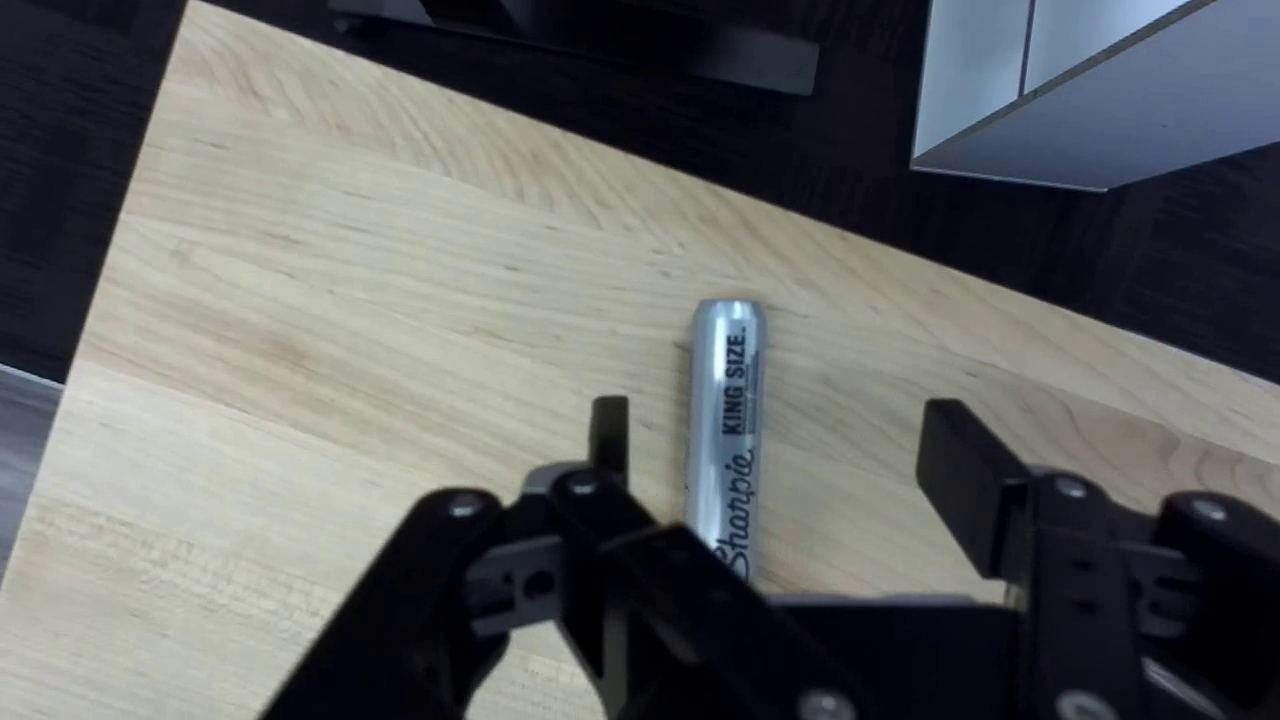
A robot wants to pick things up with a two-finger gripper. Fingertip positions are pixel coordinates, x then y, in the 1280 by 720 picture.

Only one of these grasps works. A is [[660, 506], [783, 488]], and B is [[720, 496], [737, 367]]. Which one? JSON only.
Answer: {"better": "A", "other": "too_narrow"}

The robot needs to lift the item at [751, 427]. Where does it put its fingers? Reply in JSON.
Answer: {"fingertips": [[650, 430], [796, 433]]}

